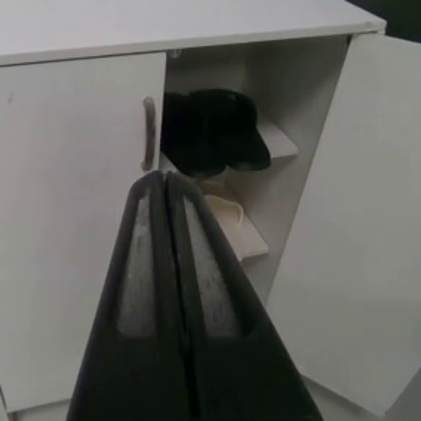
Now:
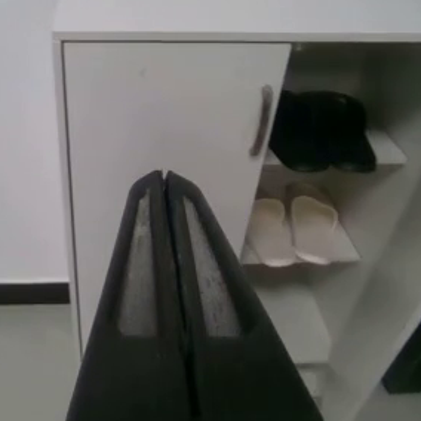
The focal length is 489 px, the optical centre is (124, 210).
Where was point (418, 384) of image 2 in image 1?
hidden
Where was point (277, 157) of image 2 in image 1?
[173, 165]
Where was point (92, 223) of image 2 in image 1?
out of view
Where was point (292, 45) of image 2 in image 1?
[168, 53]
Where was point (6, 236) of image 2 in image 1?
out of view
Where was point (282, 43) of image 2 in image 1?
[157, 52]
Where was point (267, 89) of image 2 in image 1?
[149, 101]
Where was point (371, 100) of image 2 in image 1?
[258, 93]
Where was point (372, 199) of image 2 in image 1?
[273, 191]
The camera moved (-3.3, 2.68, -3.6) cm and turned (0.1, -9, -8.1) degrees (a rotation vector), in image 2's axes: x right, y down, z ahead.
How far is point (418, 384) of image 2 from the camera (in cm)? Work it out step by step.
In image 1: hidden, so can't triangulate
Estimated depth ≈ 90.0 cm
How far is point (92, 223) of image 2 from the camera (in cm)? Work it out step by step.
In image 1: out of view, so can't triangulate
Estimated depth ≈ 56.7 cm
